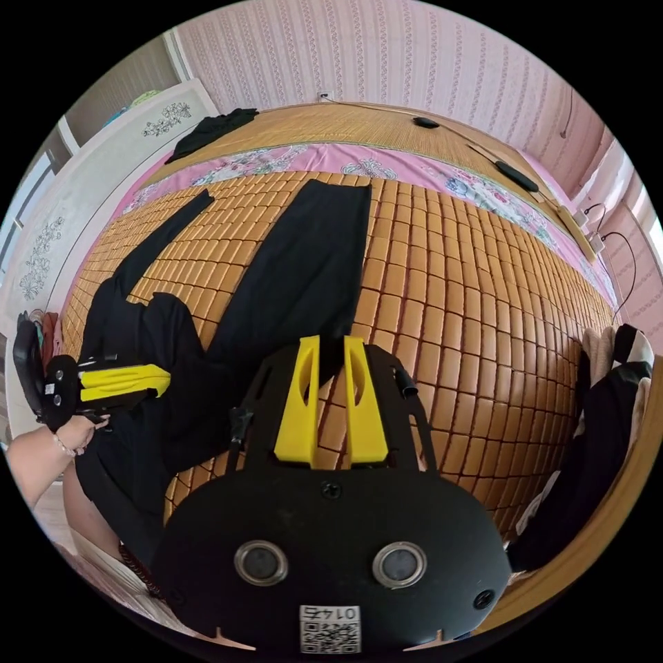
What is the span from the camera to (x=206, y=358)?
166 mm

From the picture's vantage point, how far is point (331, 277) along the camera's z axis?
7.27 inches

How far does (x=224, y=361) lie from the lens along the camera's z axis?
6.45 inches

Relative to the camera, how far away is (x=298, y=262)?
193 millimetres

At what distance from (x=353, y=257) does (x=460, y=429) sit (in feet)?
0.633

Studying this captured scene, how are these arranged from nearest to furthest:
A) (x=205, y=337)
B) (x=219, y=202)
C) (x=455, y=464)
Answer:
(x=455, y=464) → (x=205, y=337) → (x=219, y=202)

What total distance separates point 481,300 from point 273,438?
0.223 meters

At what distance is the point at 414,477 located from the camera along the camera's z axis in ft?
0.147

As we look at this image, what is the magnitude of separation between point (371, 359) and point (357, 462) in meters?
0.052

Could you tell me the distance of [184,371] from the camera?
16.2cm

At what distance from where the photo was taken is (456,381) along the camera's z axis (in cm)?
14.8

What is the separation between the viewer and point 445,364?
153 millimetres

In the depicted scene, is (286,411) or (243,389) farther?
(243,389)

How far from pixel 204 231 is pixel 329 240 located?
0.688 ft

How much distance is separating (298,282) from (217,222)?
0.665 feet

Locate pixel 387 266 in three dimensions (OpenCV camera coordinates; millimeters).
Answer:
(56, -73, 187)

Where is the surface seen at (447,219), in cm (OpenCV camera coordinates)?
(15.6, -16.0, 20.6)

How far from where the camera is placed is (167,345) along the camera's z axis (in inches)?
6.74

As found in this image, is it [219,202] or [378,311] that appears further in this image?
[219,202]

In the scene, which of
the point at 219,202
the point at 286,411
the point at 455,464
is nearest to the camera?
the point at 286,411

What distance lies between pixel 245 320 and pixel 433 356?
0.580 feet

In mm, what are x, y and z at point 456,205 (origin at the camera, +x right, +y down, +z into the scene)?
(188, -200, 217)
